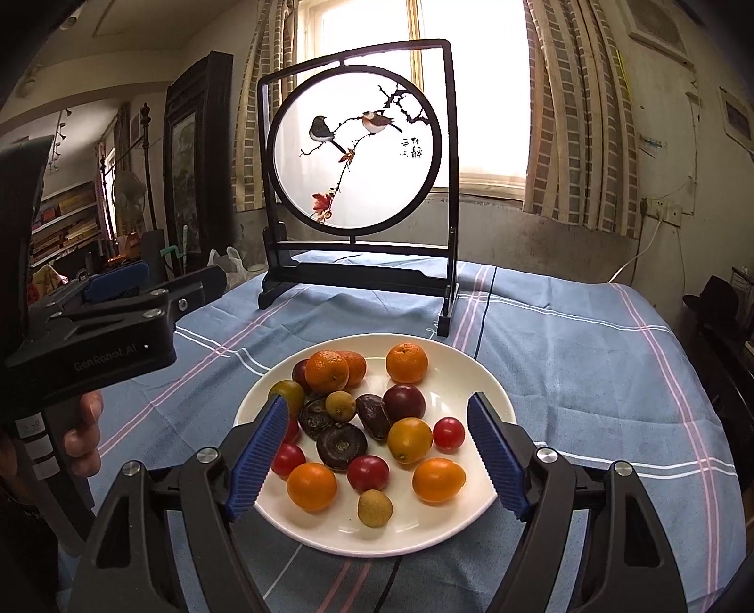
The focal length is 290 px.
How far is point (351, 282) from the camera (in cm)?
51.4
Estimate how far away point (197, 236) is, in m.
1.39
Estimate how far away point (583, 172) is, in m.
0.64
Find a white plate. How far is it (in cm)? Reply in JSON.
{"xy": [417, 526], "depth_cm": 17.1}
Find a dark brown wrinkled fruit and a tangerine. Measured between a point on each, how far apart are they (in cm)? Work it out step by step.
Dark brown wrinkled fruit: pixel (315, 420), depth ~ 24.8 cm
Tangerine: pixel (325, 373), depth ~ 26.9 cm
Difference across the image ~ 4.1 cm
Depth difference = 26.9 - 24.8 = 2.1 cm
Total distance = sqrt(difference across the image**2 + depth difference**2) = sqrt(4.1**2 + 2.1**2) = 4.6 cm
